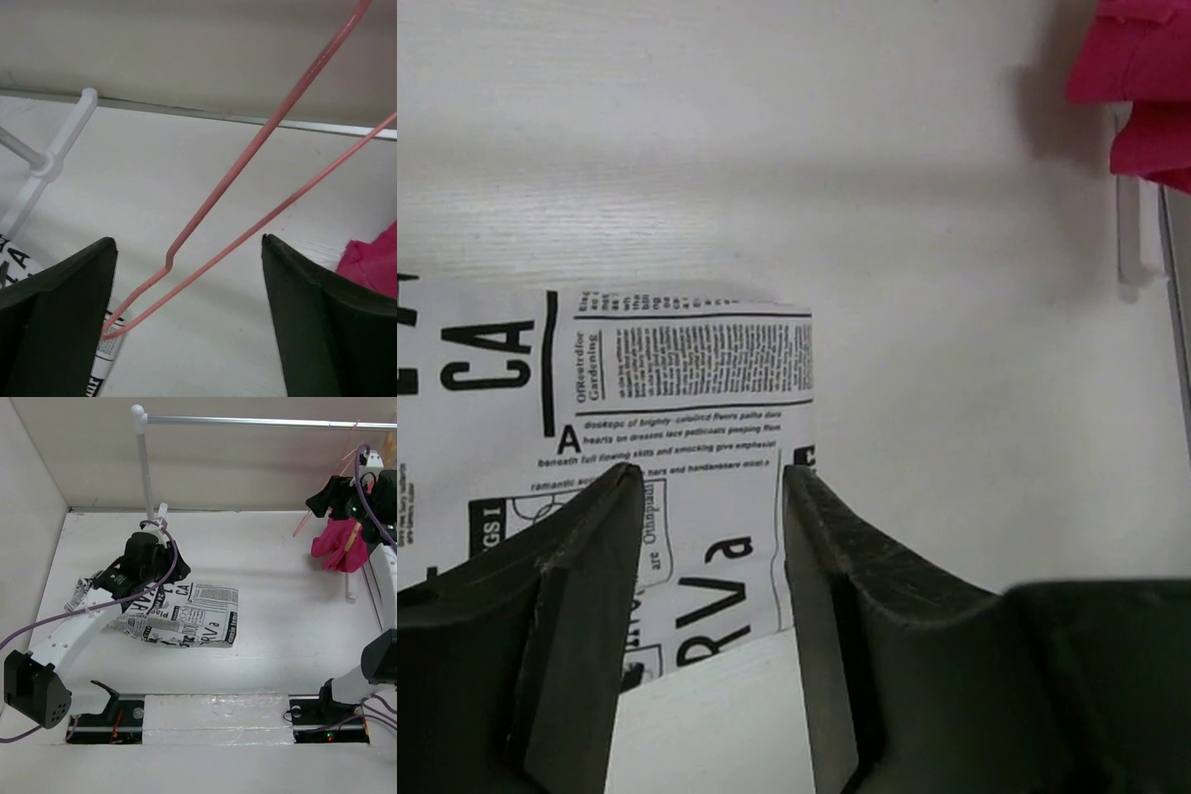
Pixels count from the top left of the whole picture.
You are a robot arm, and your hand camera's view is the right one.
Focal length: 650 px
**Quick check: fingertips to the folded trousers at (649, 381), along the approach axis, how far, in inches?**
5.4 inches.

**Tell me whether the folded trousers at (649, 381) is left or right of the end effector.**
Left.

